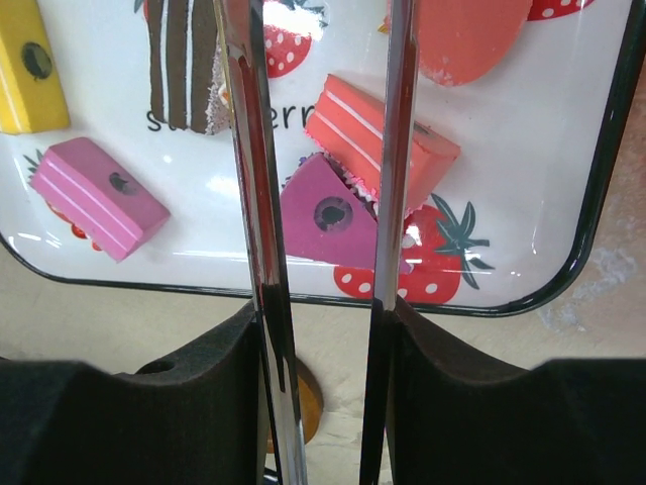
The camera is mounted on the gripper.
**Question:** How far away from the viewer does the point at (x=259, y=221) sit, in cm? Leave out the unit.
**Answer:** 8.9

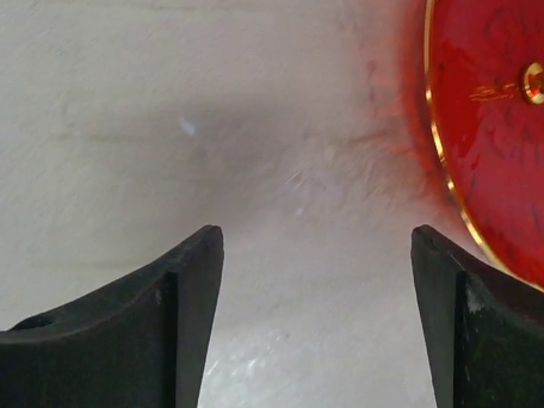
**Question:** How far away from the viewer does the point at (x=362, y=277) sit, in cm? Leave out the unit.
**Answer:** 21.8

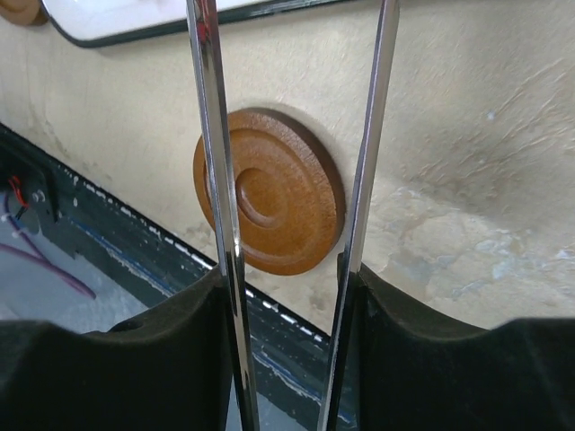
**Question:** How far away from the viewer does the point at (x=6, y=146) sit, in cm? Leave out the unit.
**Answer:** 38.8

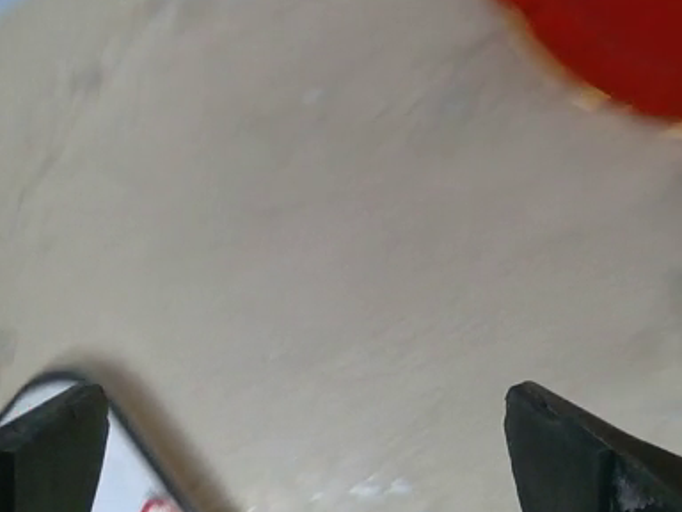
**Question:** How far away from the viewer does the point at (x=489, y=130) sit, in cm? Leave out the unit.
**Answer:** 30.5

